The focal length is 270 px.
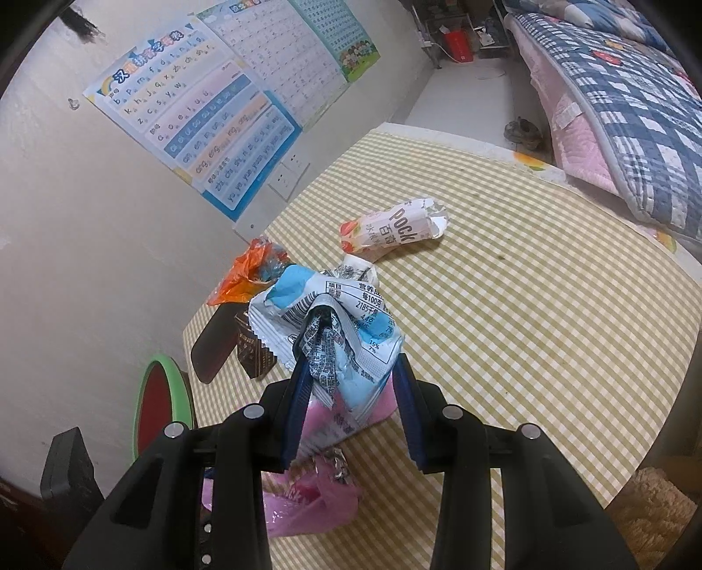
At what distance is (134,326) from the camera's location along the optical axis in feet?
1.58

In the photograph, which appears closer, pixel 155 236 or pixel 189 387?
pixel 189 387

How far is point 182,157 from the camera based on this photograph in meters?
0.50

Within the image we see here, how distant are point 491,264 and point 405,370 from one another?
0.16 meters

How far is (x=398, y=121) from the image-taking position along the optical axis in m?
1.17

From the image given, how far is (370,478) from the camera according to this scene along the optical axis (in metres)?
0.18

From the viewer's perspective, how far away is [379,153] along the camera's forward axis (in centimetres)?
37.0

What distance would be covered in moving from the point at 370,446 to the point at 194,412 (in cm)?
28.9

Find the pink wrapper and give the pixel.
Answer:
(307,504)

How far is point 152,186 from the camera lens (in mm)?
457

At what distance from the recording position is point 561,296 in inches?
6.56

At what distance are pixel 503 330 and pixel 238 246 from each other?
2.233 ft

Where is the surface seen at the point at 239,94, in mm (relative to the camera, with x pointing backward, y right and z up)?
(-552, -320, 573)

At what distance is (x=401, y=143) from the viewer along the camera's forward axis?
35.6 cm

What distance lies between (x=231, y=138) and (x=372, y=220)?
1.983ft

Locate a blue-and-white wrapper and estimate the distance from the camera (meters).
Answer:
(342, 316), 0.101 meters

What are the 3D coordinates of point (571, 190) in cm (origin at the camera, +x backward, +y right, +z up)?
(-18.9, 22.3, 10.9)

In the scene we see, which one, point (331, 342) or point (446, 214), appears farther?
point (446, 214)

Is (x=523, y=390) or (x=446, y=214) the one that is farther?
(x=446, y=214)
